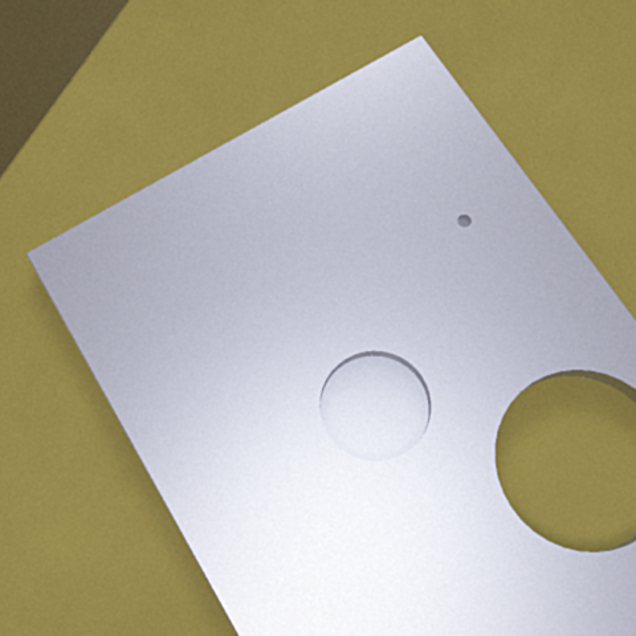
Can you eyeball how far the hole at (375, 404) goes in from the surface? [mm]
7
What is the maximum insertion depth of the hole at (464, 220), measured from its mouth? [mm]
3
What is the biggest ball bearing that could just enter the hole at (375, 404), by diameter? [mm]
33
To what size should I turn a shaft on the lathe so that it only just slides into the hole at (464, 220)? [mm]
4
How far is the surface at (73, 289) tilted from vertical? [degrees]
90
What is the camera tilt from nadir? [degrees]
16
